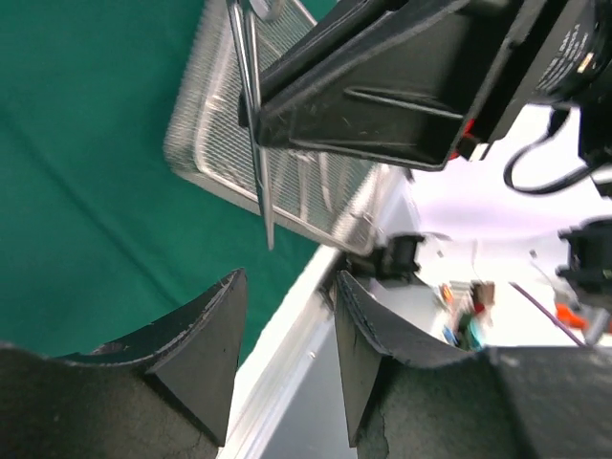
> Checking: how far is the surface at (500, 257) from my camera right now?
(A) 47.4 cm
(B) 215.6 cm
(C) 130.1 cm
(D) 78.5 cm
(A)
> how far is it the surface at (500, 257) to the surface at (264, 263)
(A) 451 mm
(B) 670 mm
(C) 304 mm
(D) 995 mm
(C)
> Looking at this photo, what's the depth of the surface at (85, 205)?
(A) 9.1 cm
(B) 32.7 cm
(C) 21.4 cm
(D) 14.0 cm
(B)
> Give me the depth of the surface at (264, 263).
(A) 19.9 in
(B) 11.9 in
(A)
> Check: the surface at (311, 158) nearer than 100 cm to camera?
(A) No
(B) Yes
(B)
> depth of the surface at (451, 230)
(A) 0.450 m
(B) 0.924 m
(B)
